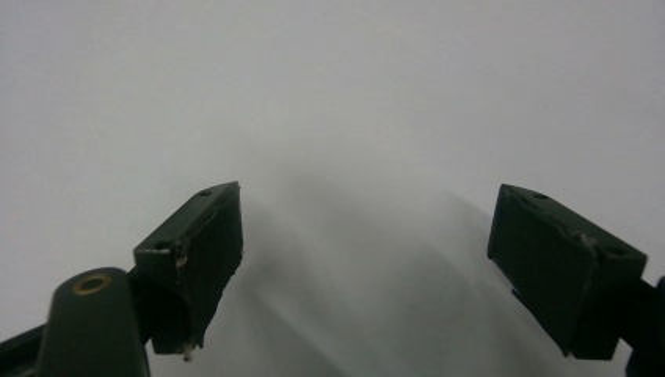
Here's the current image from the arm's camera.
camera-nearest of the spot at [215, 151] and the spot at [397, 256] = spot at [397, 256]
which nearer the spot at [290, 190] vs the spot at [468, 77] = spot at [290, 190]
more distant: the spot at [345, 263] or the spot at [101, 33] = spot at [101, 33]
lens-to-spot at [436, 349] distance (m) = 0.113
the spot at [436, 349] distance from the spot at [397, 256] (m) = 0.034
